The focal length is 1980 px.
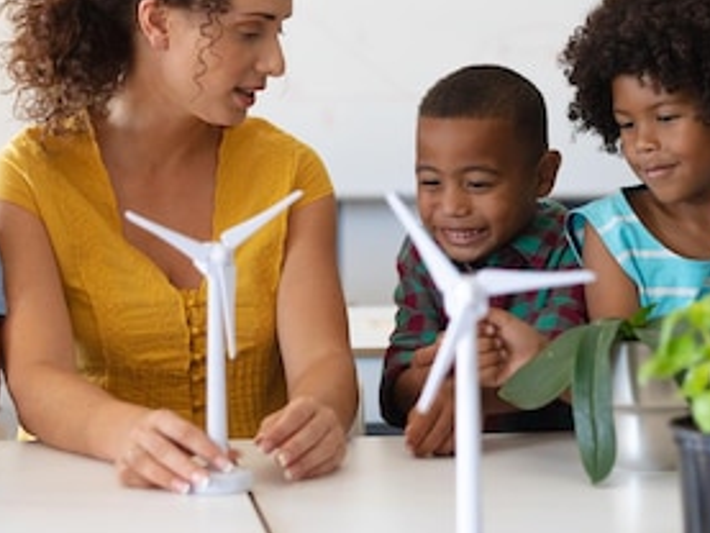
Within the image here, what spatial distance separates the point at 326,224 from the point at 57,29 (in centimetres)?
37

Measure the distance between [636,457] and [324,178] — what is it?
0.67 metres

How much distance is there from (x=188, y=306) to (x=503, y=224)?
0.40 m

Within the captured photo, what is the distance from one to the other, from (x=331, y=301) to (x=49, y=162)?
13.5 inches

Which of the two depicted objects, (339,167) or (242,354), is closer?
(242,354)

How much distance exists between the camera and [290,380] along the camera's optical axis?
214 centimetres

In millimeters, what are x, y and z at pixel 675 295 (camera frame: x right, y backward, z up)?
(348, -2148, -32)

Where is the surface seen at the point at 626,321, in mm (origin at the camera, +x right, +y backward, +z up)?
(233, -1697, -47)

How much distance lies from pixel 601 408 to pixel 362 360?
64.8 inches

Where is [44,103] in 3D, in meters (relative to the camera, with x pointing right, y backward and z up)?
(-0.35, -2.22, 0.18)

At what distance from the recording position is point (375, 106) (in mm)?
5050

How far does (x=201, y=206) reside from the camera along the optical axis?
2246 mm

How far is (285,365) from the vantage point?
2188 millimetres

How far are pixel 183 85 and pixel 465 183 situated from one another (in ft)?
1.20

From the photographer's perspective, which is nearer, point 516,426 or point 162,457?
point 162,457

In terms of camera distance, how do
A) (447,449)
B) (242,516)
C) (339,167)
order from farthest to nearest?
(339,167)
(447,449)
(242,516)

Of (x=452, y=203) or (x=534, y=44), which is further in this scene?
(x=534, y=44)

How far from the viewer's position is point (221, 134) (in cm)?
230

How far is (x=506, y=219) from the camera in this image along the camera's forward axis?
7.57 feet

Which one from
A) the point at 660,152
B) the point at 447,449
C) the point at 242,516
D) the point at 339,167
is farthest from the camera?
the point at 339,167

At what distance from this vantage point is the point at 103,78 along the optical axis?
2.24 m

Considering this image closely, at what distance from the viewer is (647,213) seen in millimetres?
2229

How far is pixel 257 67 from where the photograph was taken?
2170mm
